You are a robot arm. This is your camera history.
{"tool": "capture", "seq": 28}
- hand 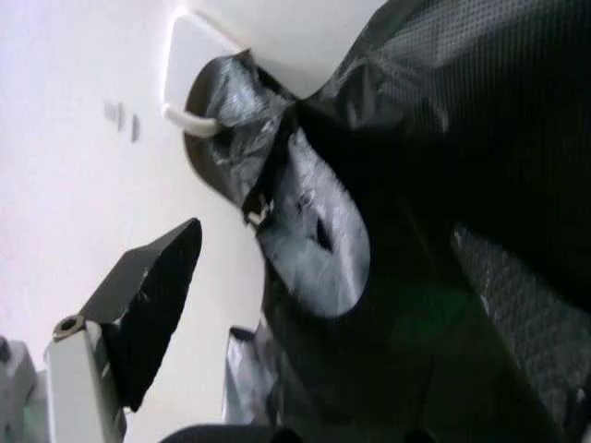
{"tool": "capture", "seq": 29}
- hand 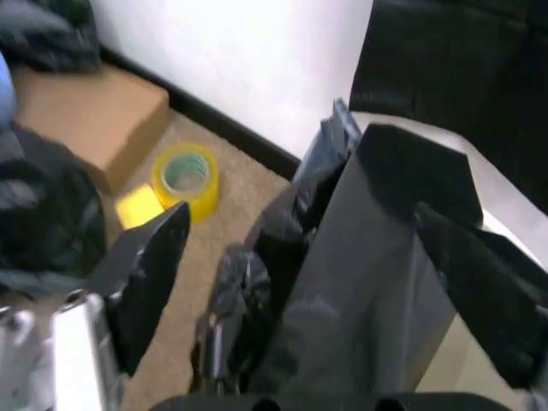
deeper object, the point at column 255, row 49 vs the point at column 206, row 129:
the point at column 206, row 129
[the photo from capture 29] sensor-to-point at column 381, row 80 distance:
361 millimeters
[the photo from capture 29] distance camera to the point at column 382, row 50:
342 millimeters
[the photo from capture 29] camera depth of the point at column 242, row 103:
555 millimeters
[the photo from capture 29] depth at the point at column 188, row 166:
558 millimeters
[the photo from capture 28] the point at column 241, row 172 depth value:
144 millimeters
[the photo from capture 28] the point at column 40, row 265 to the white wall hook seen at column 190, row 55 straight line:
290 millimeters
